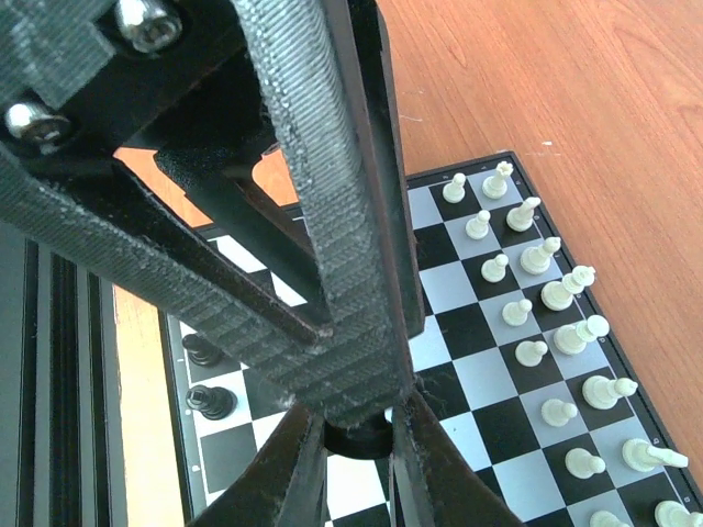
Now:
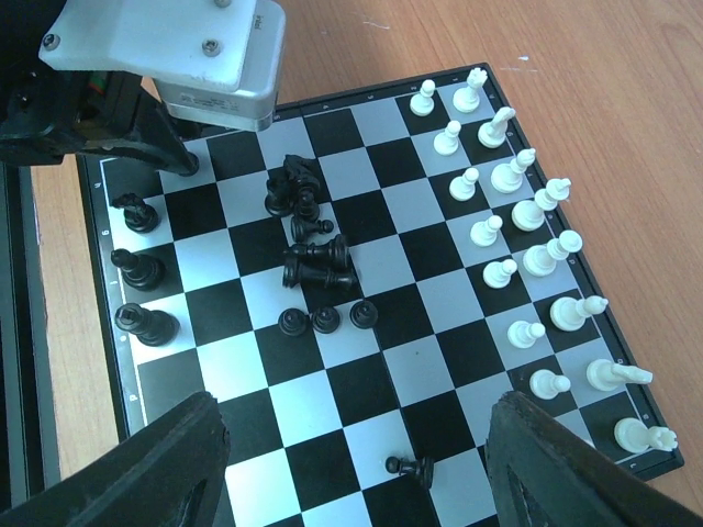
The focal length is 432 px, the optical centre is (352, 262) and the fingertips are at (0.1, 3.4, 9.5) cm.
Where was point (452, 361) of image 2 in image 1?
[488, 438]
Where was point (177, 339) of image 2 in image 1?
[235, 414]
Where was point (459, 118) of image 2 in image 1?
[489, 203]
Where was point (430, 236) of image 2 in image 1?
[464, 316]
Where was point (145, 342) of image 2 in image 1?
[208, 416]
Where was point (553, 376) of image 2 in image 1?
[588, 455]
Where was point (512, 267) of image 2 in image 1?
[543, 348]
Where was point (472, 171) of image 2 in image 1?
[503, 258]
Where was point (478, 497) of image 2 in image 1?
out of view
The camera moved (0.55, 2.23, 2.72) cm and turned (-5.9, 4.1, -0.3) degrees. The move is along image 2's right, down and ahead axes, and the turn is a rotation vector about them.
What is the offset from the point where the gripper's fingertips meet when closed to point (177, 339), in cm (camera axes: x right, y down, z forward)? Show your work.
Match in image 1: (235, 414)
Lens distortion: small
Without the rotation = (235, 414) rotated by (5.9, -4.1, 0.3) degrees = (205, 368)
Parallax in y = 368 − 339 = 29 px
Pixels from centre = 368 − 262 = 106 px
Depth = (focal length × move down − pixels from centre × move ahead) / parallax = (432 × 2.23 − 106 × 2.72) / 29 = (963.36 − 288.32) / 29 = 675.04 / 29 = 23.3 cm
Right of the camera = (x − centre x) × depth / focal length = (177 − 352) × 23.3 / 432 = -9.4 cm
Down from the camera = (y − centre y) × depth / focal length = (339 − 262) × 23.3 / 432 = 4.2 cm
From the fingertips = (right, down, depth) − fingertips = (-9.4, 4.2, 23.3) − (0.1, 3.4, 9.5) = (-9.5, 0.8, 13.8) cm
Between the fingers? no
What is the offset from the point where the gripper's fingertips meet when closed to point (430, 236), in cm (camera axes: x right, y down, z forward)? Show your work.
Match in image 1: (464, 316)
Lens distortion: small
Without the rotation = (464, 316) rotated by (5.9, -4.1, 0.3) degrees = (431, 271)
Parallax in y = 271 − 236 = 35 px
Pixels from centre = 271 − 262 = 9 px
Depth = (focal length × move down − pixels from centre × move ahead) / parallax = (432 × 2.23 − 9 × 2.72) / 35 = (963.36 − 24.48) / 35 = 938.88 / 35 = 26.8 cm
Right of the camera = (x − centre x) × depth / focal length = (430 − 352) × 26.8 / 432 = 4.8 cm
Down from the camera = (y − centre y) × depth / focal length = (236 − 262) × 26.8 / 432 = -1.6 cm
From the fingertips = (right, down, depth) − fingertips = (4.8, -1.6, 26.8) − (0.1, 3.4, 9.5) = (4.7, -5.0, 17.3) cm
Between the fingers? no
